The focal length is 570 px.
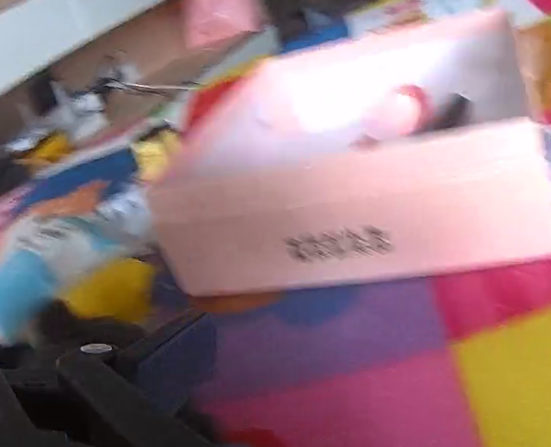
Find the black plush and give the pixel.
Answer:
(79, 323)

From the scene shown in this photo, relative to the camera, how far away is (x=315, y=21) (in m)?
2.829

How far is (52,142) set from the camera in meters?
1.558

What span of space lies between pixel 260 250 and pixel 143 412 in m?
0.202

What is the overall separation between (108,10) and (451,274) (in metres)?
1.682

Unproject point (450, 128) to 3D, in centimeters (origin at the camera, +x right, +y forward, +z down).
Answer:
(11.0, 34.8, -6.0)

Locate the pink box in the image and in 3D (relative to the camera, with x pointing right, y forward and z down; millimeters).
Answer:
(362, 183), at (37, 243, -17)

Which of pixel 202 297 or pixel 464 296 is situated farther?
pixel 202 297

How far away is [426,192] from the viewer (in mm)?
232

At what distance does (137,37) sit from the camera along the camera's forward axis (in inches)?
84.06

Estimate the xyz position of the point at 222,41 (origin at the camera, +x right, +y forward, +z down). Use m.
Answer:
(-0.238, 2.286, -0.743)

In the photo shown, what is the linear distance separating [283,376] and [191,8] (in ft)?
7.348

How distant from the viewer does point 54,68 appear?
180.0cm

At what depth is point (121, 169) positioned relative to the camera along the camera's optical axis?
0.543 meters

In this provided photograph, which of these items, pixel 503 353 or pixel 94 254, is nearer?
pixel 503 353

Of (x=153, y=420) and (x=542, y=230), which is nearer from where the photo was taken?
(x=153, y=420)

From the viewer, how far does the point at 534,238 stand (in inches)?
8.96

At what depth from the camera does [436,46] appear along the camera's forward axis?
1.219 feet

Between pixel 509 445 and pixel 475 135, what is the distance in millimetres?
117
